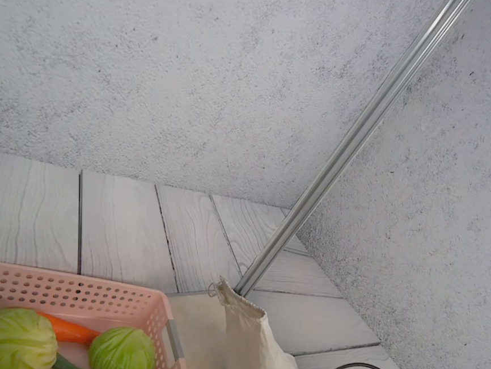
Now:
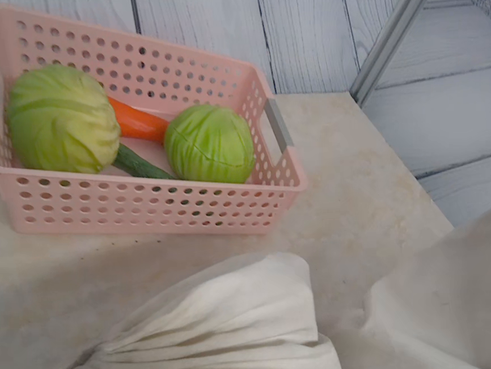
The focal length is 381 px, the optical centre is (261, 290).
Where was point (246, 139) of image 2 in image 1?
[150, 352]
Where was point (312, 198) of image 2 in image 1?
out of view
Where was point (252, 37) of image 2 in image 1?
[162, 265]
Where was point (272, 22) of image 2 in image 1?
[177, 257]
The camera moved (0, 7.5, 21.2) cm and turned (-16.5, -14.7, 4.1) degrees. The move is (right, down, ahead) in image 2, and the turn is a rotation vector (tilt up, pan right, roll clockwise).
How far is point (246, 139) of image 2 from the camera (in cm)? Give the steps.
Match in image 1: (150, 352)
Lens distortion: small, but non-square pixels can throw off triangulation
Estimated depth ≈ 40.4 cm
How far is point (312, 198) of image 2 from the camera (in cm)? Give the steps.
Match in image 1: out of view, so can't triangulate
Estimated depth ≈ 52.8 cm
